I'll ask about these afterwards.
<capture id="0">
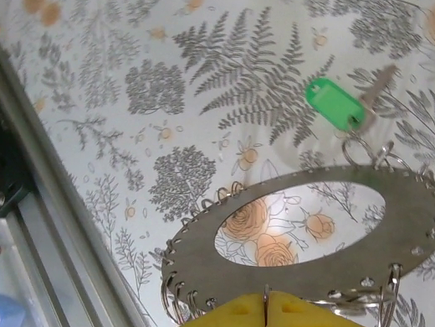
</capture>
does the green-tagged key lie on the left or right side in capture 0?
right
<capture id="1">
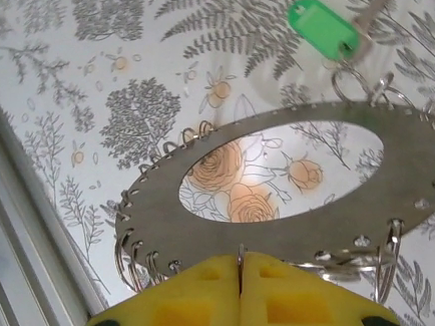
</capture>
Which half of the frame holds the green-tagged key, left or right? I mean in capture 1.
right
